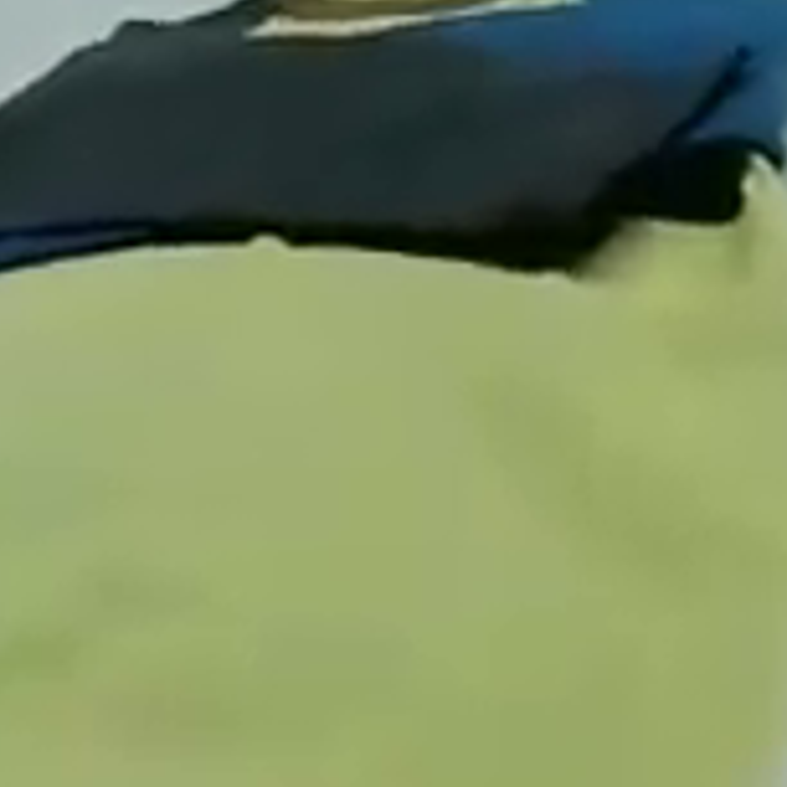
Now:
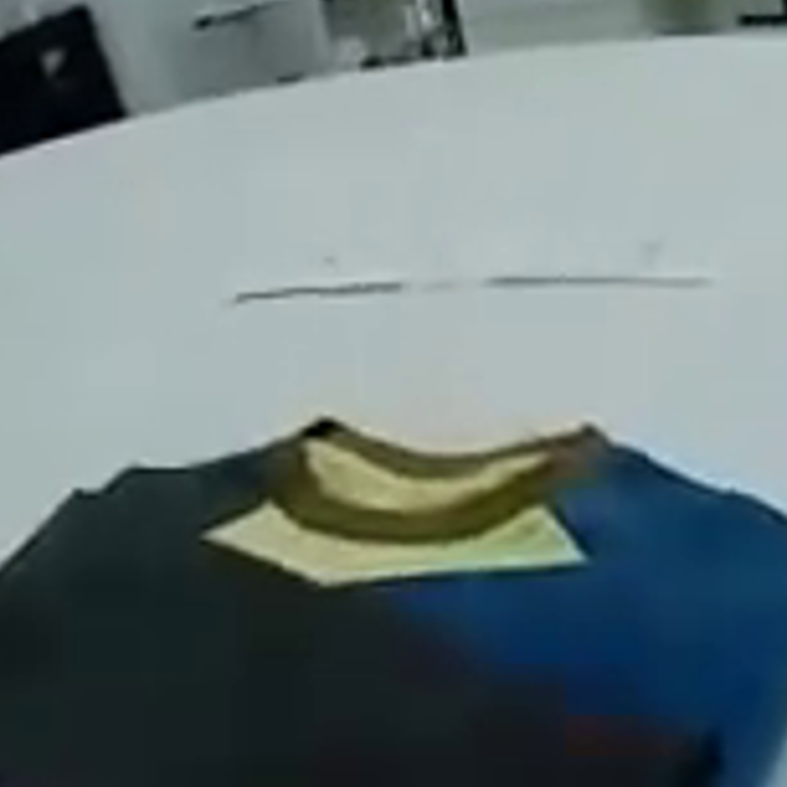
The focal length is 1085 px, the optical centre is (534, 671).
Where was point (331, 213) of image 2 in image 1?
out of view
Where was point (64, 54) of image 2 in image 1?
out of view
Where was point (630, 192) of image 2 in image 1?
out of view
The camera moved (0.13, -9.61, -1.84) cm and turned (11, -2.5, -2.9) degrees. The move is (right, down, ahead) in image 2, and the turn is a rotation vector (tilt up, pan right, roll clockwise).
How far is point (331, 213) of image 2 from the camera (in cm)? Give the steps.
Same point in image 1: out of view, so can't triangulate
Depth by eye ≈ 67.7 cm
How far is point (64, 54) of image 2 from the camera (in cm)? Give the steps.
Same point in image 1: out of view, so can't triangulate
Depth by eye ≈ 232.0 cm
